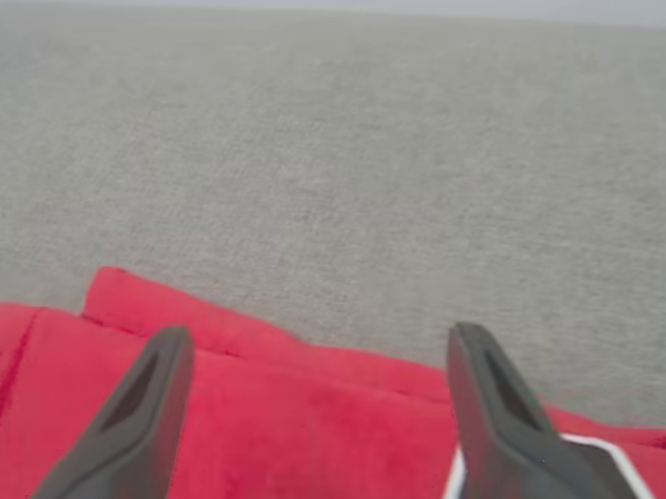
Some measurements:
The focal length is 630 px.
[request] What's the depth of the spot at pixel (91, 18) in this frame in metres? Format: JSON
[reply] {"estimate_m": 0.410}
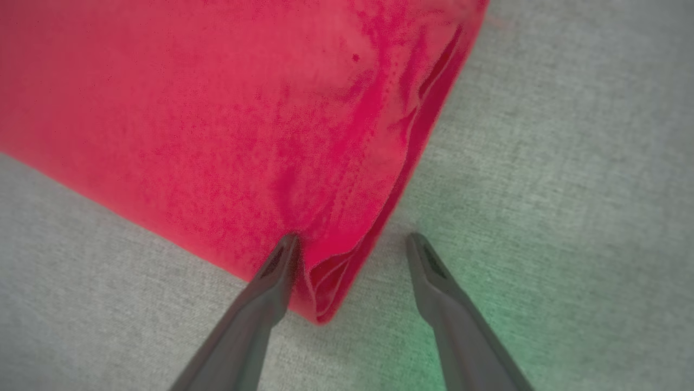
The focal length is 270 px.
[request] What's the depth of the spot at pixel (168, 358) in this frame in metres? Format: JSON
[reply] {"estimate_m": 0.109}
